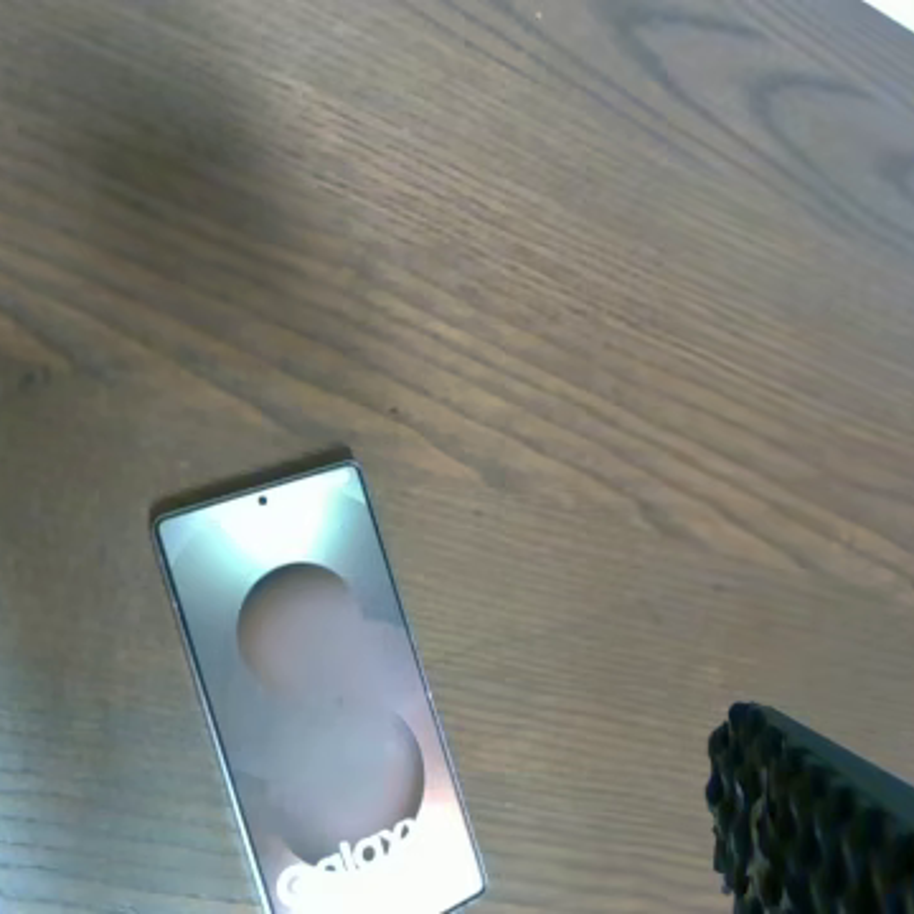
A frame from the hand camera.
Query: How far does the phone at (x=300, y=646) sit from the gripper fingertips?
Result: ~19.2 centimeters
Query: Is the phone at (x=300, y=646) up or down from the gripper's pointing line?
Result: down
